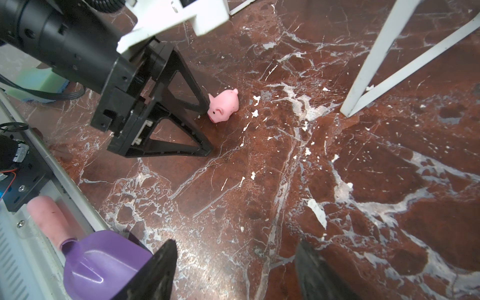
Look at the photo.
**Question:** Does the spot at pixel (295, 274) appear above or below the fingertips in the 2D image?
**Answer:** below

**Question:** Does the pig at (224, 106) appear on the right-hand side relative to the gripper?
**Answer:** no

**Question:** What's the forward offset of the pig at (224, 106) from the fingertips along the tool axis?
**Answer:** 165mm

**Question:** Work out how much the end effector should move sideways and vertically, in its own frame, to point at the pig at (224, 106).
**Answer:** left by 10mm; up by 36mm

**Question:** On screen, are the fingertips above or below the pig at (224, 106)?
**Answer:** below

